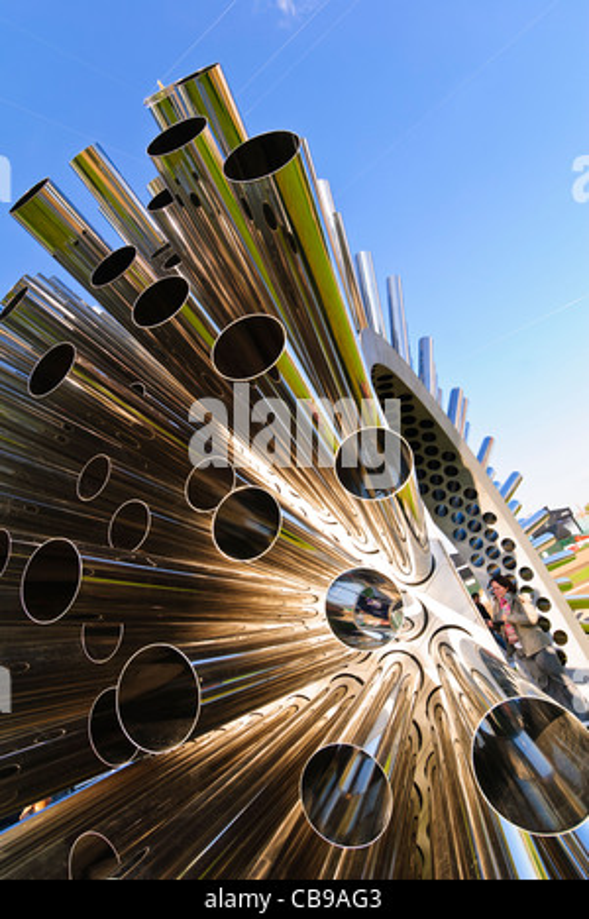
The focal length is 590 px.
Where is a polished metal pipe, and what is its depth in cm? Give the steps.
Location: (152, 582)
Edge pixels: (22, 582), (309, 597)
Size in pixels = sqrt((309 - 22)^2 + (597 - 582)^2) = 287 px
True size ≈ 79.9 cm
Depth = focal length * true size / size in pixels = 590 * 79.9 / 287 = 164.3 cm
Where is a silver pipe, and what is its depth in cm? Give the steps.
Location: (118, 201)
Edge pixels: (81, 152), (156, 250)
Size in pixels = sqrt((156 - 81)^2 + (250 - 152)^2) = 123 px
True size ≈ 51.6 cm
Depth = focal length * true size / size in pixels = 590 * 51.6 / 123 = 247.5 cm
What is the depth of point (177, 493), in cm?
173.9
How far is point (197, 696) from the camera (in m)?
1.353
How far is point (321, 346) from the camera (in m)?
1.534
